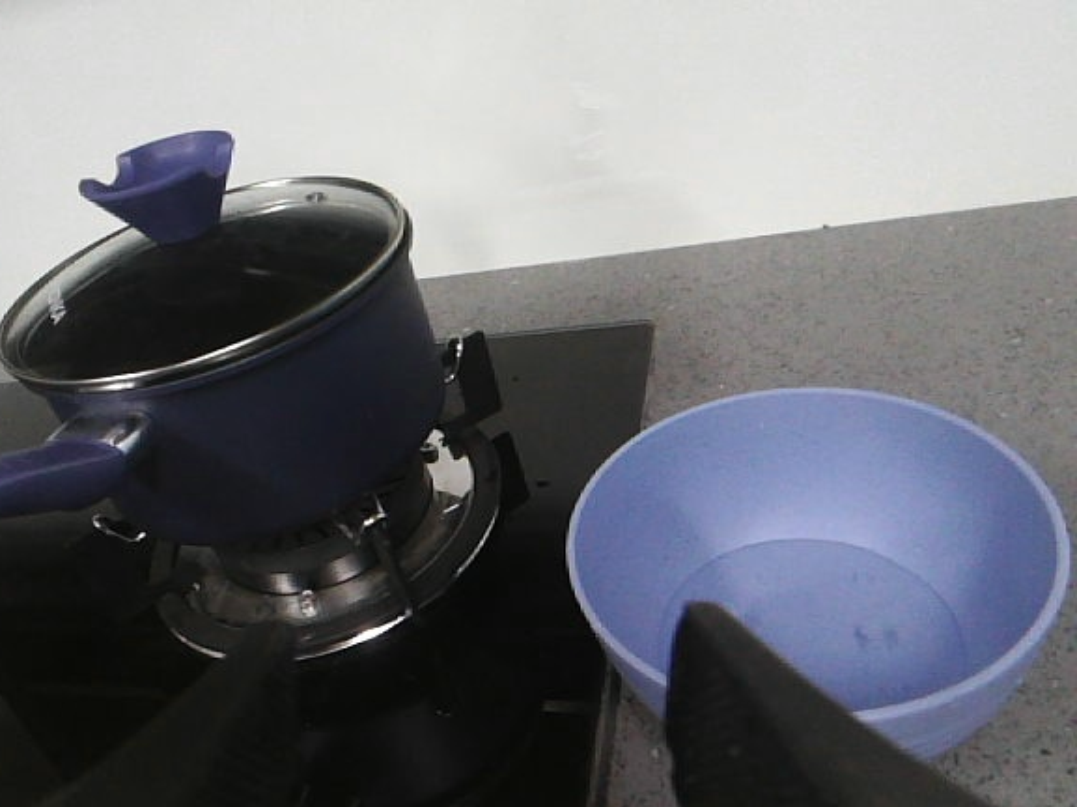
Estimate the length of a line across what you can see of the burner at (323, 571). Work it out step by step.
Physical span ~ 16.2 cm
Opposite edges: (180, 637), (501, 490)
Apparent span = sqrt((501 - 180)**2 + (637 - 490)**2) = 353 px
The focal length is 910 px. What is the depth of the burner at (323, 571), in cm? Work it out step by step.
Distance = focal length * physical span / apparent span = 910 * 16.2 / 353 = 41.8 cm
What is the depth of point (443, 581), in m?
0.40
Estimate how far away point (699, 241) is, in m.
0.62
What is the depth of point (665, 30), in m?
0.54
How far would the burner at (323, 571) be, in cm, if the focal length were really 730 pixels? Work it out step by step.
Distance = focal length * physical span / apparent span = 730 * 16.2 / 353 = 33.5 cm
